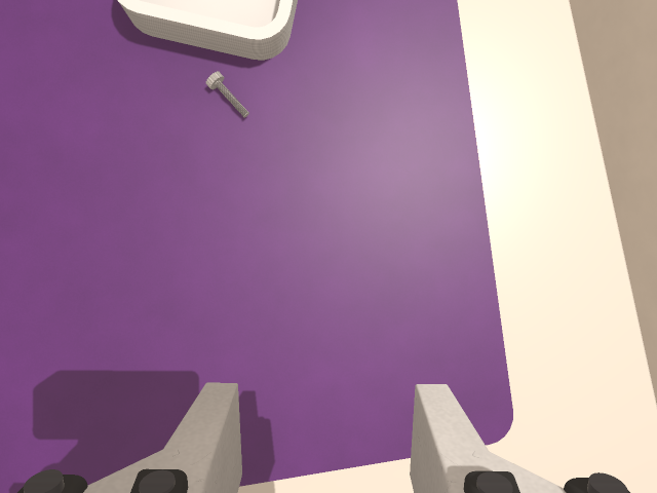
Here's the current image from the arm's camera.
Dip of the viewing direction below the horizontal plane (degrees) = 85
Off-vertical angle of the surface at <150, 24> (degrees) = 0
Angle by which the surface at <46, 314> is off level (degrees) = 0
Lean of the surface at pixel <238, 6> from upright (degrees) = 90
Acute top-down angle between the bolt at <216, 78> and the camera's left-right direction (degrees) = 47
